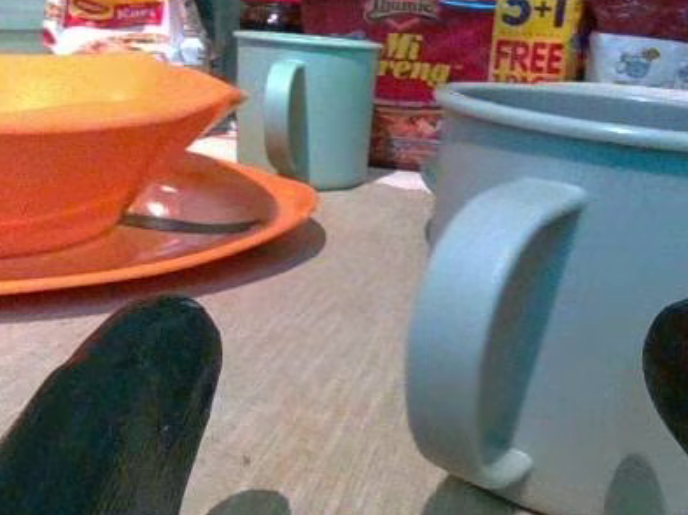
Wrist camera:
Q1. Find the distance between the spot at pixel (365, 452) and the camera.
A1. 15.9 centimeters

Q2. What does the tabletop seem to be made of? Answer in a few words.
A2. Wood or wood-look laminate

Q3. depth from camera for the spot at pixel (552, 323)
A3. 12.4 centimeters

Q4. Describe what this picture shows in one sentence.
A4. Two dark gripper fingers reach over a table holding pale blue-green mugs and an orange bowl on an orange plate, with colourful food packets in the background.

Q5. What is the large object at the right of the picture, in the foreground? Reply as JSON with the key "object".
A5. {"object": "mug"}

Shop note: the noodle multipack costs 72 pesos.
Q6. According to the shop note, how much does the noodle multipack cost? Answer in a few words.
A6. 72 pesos

